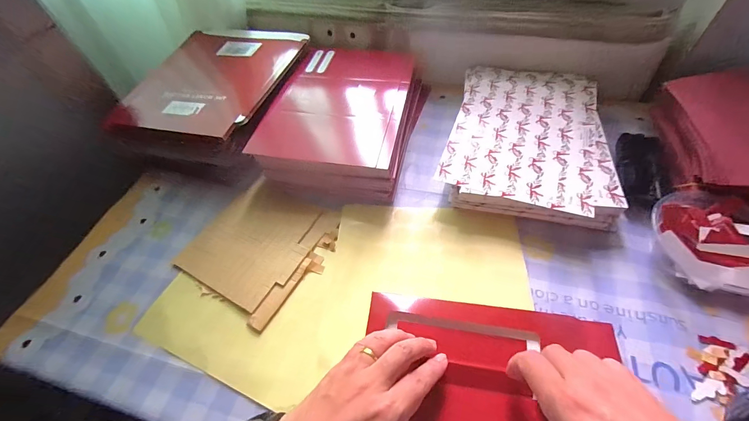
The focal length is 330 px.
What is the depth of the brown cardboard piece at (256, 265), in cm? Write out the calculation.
Opposite edges: (341, 207), (239, 308)
Physical span ≈ 17.8 cm
Span in pixels = √((341 − 239)² + (308 − 207)²) = 144 px
Depth = focal length × physical span ÷ span in pixels = 330 × 17.8 ÷ 144 = 40.8 cm
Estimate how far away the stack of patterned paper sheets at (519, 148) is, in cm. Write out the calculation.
Opposite edges: (435, 175), (617, 175)
Physical span ≈ 25.2 cm
Span in pixels = 617 − 435 = 182 px
Depth = focal length × physical span ÷ span in pixels = 330 × 25.2 ÷ 182 = 45.7 cm
